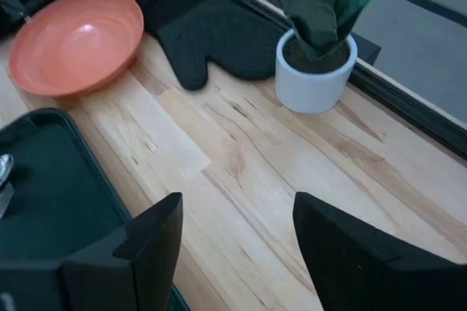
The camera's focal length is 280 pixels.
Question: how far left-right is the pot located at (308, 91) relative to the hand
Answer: Roughly 112 millimetres right.

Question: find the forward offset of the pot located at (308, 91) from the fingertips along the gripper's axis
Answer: 265 millimetres ahead.

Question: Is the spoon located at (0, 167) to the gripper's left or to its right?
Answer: Easy: left.

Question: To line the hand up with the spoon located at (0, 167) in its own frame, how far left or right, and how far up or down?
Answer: Move the gripper 319 millimetres left and 102 millimetres down.

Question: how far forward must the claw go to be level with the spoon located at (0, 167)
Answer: Around 279 millimetres to go.

